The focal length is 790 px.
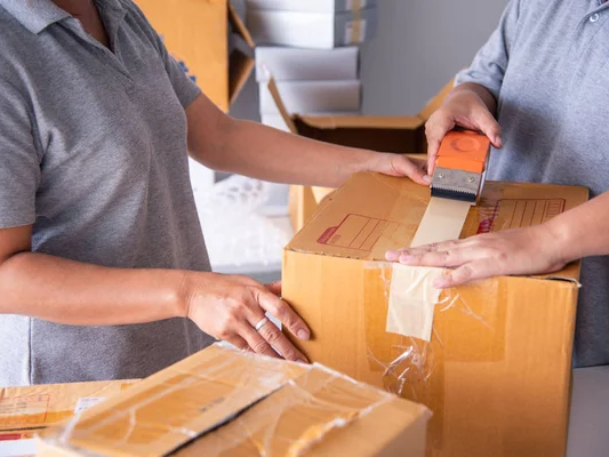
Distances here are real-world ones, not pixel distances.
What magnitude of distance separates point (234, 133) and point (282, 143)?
0.28 ft

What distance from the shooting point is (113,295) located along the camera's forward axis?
97 centimetres

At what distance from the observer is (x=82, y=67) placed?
1024mm

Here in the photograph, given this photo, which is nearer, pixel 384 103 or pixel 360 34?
pixel 360 34

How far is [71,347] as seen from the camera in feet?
3.58

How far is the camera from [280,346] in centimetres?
90

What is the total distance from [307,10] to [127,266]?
3.98 ft

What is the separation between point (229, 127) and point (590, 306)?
65cm

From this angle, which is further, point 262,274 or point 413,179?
point 262,274

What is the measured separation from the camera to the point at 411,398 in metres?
0.88

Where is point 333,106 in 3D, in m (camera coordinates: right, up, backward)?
(0.08, 0.35, -2.28)

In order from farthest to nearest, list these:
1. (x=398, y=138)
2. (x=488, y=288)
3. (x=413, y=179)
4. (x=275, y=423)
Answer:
(x=398, y=138) → (x=413, y=179) → (x=488, y=288) → (x=275, y=423)

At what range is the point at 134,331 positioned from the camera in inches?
44.8

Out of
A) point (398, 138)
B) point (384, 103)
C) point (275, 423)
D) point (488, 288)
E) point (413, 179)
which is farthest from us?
point (384, 103)

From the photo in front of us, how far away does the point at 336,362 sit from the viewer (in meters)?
0.91

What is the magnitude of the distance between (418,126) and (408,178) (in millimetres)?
997

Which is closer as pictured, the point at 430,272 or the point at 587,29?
the point at 430,272

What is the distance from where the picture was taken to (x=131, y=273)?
0.97 meters

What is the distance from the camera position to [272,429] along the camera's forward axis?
2.12ft

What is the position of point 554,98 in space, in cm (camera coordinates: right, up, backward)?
(38, 20, -118)

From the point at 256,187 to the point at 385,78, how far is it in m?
0.63

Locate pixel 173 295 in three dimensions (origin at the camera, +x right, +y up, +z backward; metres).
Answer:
(-0.16, -0.08, -0.95)

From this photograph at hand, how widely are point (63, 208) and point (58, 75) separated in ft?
0.56
